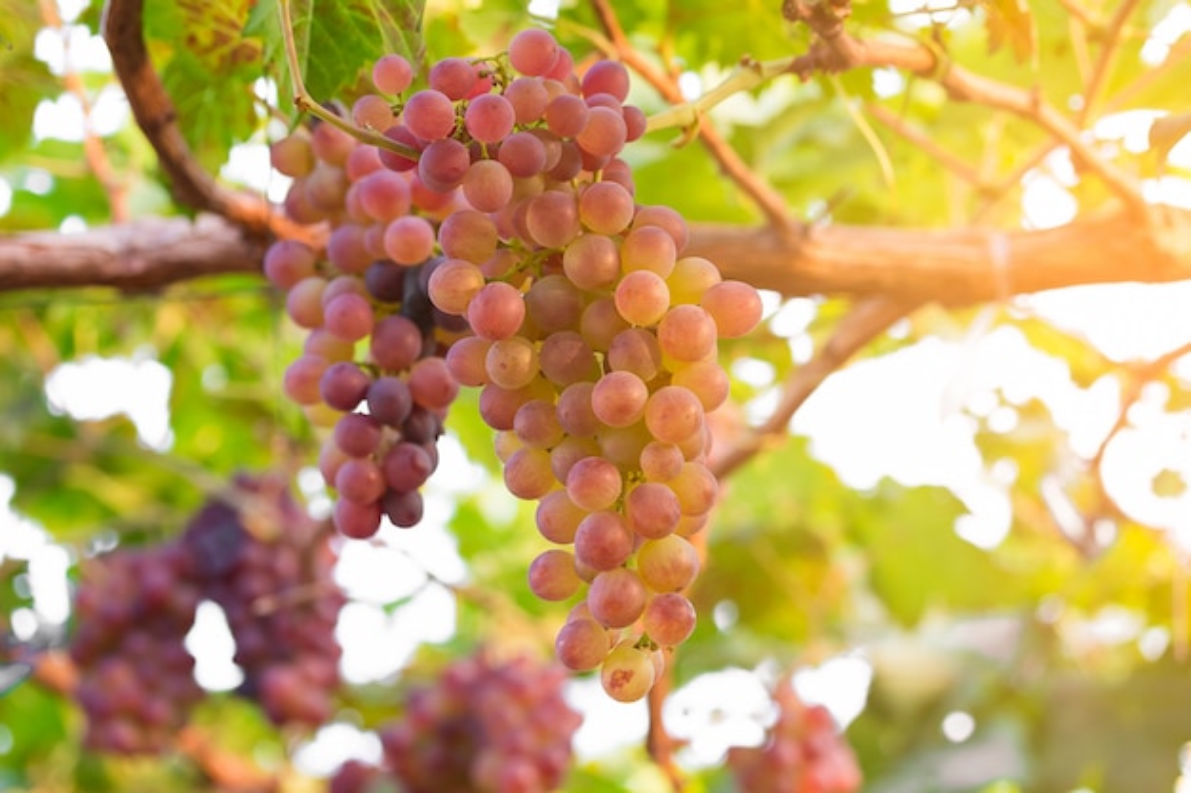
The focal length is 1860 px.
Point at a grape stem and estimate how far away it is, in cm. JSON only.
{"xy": [718, 94], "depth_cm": 63.7}
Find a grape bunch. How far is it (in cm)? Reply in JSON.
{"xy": [533, 326], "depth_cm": 58.4}
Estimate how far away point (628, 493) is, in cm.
57.0
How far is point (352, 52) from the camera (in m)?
0.651
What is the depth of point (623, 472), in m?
0.574
